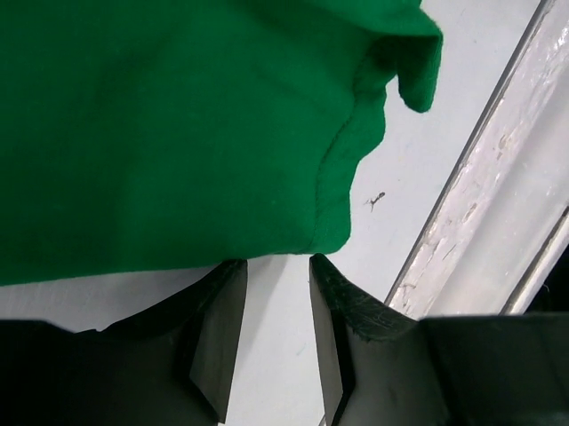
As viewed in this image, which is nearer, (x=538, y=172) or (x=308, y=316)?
(x=308, y=316)

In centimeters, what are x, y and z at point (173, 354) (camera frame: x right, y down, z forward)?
(-2.2, 2.6, 6.7)

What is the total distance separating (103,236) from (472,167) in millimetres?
246

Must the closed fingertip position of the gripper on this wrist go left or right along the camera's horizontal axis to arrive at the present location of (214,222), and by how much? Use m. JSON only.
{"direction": "left", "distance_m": 0.021}

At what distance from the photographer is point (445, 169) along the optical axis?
0.770ft

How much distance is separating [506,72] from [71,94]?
25.3 centimetres

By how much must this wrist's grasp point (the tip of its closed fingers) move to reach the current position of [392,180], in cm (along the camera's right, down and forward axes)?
(6.6, -3.8, 4.9)

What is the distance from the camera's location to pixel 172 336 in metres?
0.07

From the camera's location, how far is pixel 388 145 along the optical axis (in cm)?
18.2

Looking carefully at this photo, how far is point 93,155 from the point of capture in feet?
0.32

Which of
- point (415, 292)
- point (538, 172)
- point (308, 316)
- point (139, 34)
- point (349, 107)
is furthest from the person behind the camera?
point (538, 172)

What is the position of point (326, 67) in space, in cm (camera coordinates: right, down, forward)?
(1.5, -5.5, 12.8)

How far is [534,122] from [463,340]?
33.3cm

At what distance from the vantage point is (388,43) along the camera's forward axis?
0.415 feet

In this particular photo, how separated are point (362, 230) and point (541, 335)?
170 millimetres

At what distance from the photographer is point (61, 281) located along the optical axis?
0.11 metres

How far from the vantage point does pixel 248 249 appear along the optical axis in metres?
0.14

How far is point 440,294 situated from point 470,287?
9.4 cm

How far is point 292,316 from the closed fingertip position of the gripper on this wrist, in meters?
0.06

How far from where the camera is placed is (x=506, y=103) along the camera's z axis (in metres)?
0.24

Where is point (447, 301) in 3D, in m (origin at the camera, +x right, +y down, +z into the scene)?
(0.176, 0.091, 0.379)

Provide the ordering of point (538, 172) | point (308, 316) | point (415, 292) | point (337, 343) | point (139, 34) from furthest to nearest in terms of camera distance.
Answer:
point (538, 172)
point (415, 292)
point (308, 316)
point (139, 34)
point (337, 343)

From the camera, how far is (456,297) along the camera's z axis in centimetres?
39.4

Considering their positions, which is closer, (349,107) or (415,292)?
(349,107)

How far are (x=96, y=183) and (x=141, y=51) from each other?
0.04 meters

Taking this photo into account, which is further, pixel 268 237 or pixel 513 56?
pixel 513 56

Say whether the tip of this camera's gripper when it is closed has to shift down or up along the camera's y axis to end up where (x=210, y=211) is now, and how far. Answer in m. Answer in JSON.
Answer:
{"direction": "up", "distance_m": 0.019}
